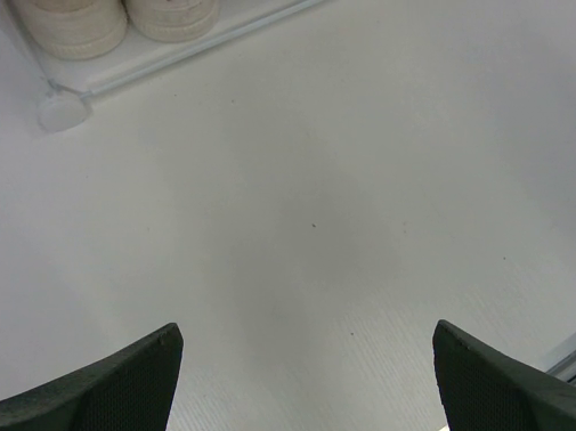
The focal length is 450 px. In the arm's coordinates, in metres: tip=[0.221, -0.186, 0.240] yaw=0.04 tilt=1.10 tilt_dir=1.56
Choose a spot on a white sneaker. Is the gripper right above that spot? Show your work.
White sneaker: pixel (75, 29)
Where the gripper would land: (276, 358)
Error right in the image: about -0.164 m
Error up in the image: about 0.253 m
Image right, in the arm's axes = (cos(yaw), sin(yaw)) = (cos(0.04), sin(0.04)) = (0.999, 0.040)
Image up, in the arm's axes = (-sin(yaw), cos(yaw)) = (-0.040, 0.999)
Move = error right * image right + error up * image up = -0.164 * (0.999, 0.040) + 0.253 * (-0.040, 0.999) = (-0.174, 0.246) m
New position = tip + move = (0.221, -0.186) + (-0.174, 0.246) = (0.047, 0.060) m
Distance to move = sqrt((-0.174)^2 + 0.246^2) = 0.301 m
Lined up (within 0.02 m)? 0.301 >= 0.02, so no
